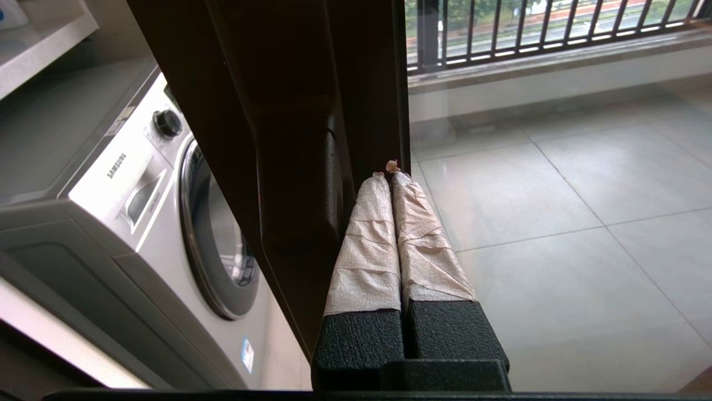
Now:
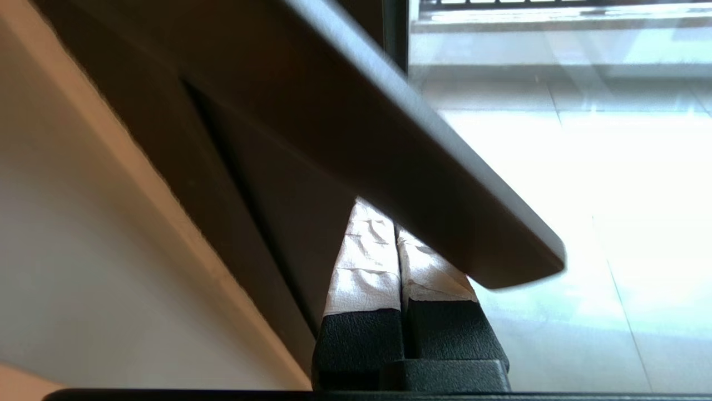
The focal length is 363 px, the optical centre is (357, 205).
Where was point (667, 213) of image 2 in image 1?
[516, 235]
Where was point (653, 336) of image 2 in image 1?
[512, 351]
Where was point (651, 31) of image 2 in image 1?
[481, 84]
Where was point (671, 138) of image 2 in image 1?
[514, 169]
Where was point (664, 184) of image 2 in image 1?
[512, 209]
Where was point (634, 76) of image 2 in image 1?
[481, 119]
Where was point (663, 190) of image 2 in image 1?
[512, 216]
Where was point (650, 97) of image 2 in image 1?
[496, 136]
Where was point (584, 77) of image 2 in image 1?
[443, 126]
